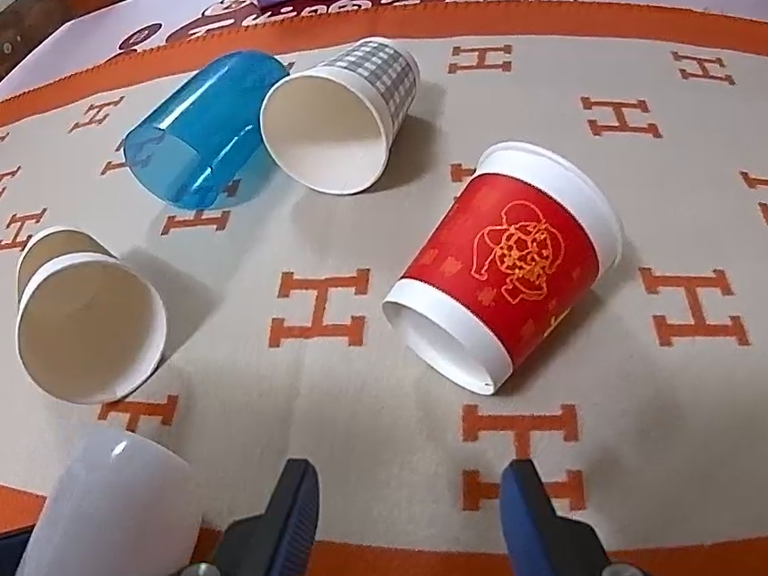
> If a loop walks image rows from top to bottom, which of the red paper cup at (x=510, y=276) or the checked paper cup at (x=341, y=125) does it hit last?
The red paper cup.
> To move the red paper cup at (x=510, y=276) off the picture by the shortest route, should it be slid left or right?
Right.
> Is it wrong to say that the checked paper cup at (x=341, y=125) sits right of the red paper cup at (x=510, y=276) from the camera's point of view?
Yes.
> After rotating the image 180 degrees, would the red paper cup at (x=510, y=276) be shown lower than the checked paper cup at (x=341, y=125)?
No.
